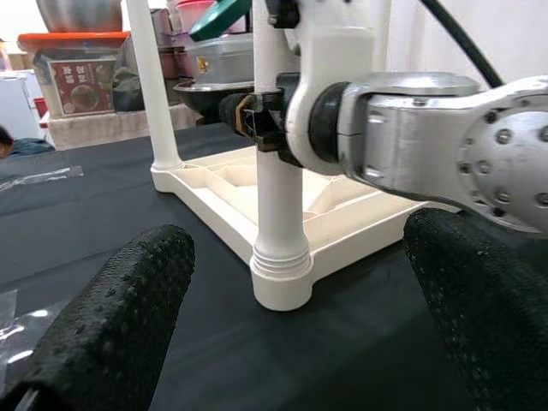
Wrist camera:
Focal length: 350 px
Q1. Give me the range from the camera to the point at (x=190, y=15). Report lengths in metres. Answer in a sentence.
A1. The point at (x=190, y=15) is at a depth of 1.159 metres.

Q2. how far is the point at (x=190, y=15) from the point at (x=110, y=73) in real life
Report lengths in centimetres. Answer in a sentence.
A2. distance from the point at (x=110, y=73) to the point at (x=190, y=15) is roughly 33.1 centimetres

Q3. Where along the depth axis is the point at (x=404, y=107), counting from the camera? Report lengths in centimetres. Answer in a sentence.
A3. From the viewpoint of this photo, the point at (x=404, y=107) is 14.4 centimetres away.

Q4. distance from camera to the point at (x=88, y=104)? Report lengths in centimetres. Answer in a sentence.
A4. Relative to the camera, the point at (x=88, y=104) sits at a depth of 118.0 centimetres.

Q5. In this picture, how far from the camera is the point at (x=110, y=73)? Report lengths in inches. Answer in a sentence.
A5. The estimated depth of the point at (x=110, y=73) from the camera is 45.8 inches.

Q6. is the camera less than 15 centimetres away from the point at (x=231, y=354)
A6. Nope

